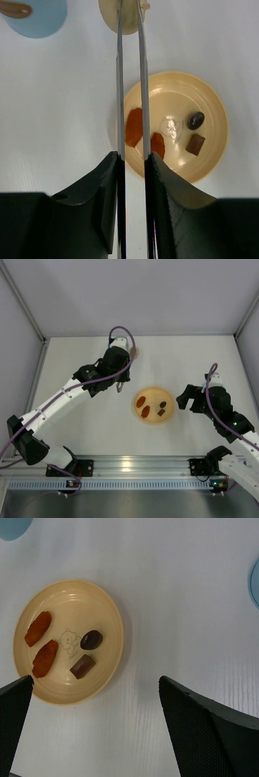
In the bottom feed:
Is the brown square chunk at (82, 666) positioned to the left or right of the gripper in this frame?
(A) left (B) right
(A) left
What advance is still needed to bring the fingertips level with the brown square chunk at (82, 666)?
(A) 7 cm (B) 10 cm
(B) 10 cm
